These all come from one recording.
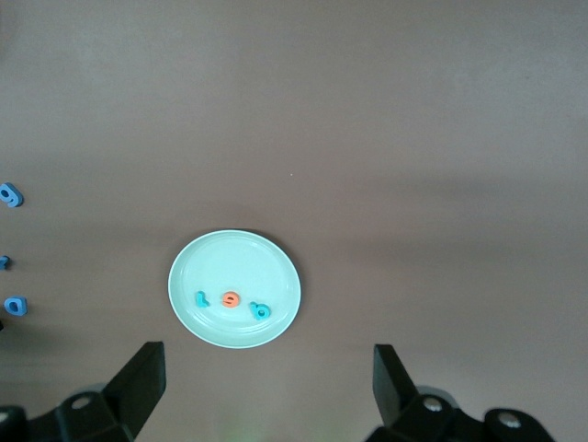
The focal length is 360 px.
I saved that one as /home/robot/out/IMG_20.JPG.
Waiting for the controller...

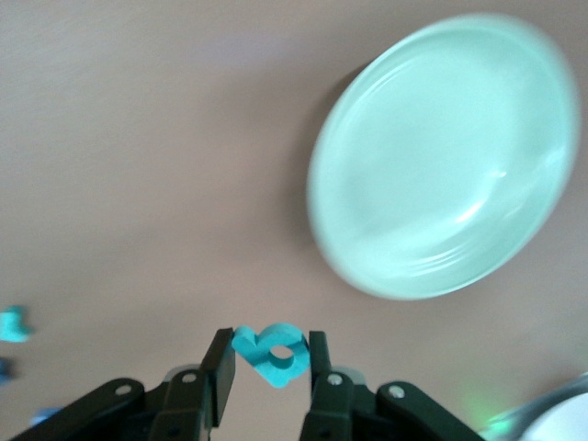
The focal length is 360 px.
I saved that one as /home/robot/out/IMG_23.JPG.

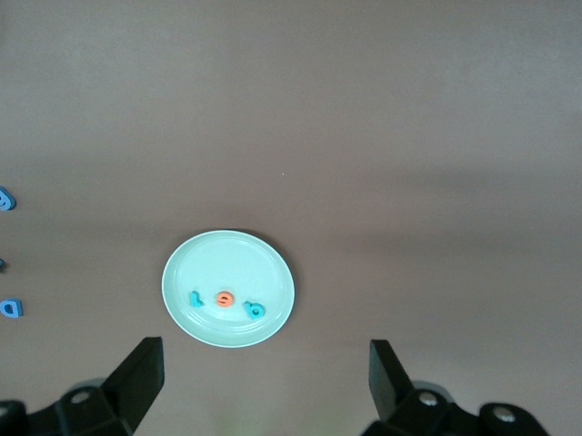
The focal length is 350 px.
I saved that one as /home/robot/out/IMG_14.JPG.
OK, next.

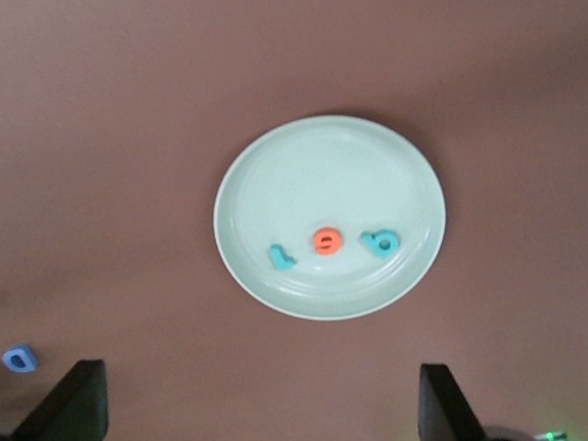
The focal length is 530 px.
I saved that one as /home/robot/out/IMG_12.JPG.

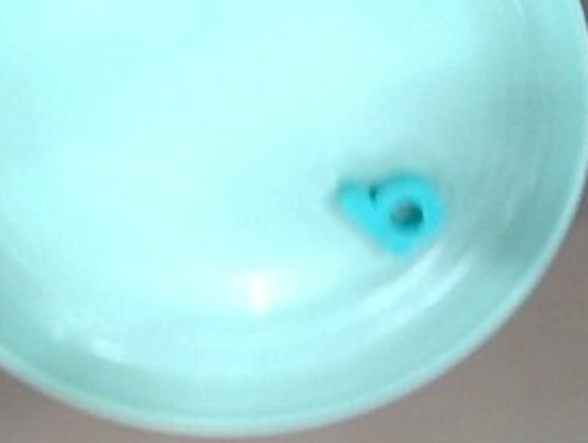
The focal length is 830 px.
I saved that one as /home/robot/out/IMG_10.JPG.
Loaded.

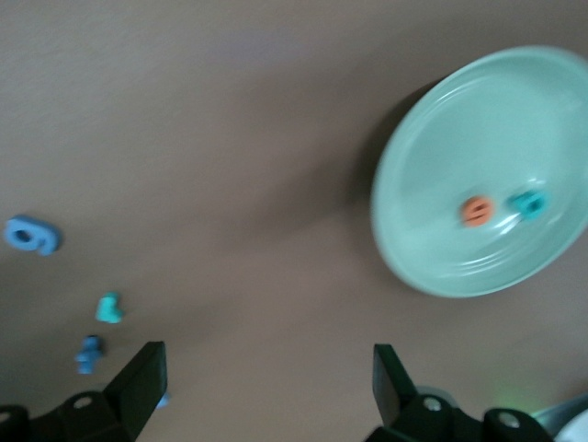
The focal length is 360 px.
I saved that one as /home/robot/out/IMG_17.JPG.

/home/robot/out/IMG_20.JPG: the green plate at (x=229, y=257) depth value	54cm
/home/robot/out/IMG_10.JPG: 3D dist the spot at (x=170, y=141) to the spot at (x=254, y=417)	10cm
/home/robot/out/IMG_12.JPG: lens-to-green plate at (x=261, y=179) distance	46cm
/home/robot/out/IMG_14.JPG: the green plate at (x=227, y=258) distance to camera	53cm
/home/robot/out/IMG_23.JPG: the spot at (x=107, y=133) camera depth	22cm
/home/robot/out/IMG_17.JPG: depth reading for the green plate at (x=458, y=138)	28cm
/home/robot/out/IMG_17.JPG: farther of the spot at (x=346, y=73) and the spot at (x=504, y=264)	the spot at (x=504, y=264)
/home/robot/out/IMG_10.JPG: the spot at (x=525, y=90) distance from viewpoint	24cm
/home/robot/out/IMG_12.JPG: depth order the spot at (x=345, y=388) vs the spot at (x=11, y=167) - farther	the spot at (x=345, y=388)
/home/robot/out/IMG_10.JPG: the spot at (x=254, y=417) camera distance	28cm
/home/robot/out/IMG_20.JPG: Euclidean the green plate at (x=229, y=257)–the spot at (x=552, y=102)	49cm
